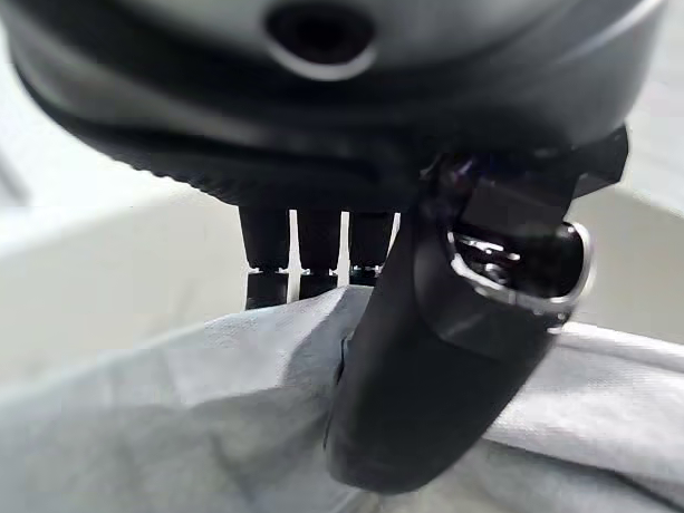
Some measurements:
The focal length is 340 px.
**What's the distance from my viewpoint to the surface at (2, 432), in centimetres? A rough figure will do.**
15 cm

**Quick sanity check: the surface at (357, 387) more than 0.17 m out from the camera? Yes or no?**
no

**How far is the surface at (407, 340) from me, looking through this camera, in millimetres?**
67 mm

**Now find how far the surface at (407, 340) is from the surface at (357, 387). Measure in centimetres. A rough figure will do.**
2 cm

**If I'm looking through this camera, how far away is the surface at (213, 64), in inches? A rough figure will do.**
2 in

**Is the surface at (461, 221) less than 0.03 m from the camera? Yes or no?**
no

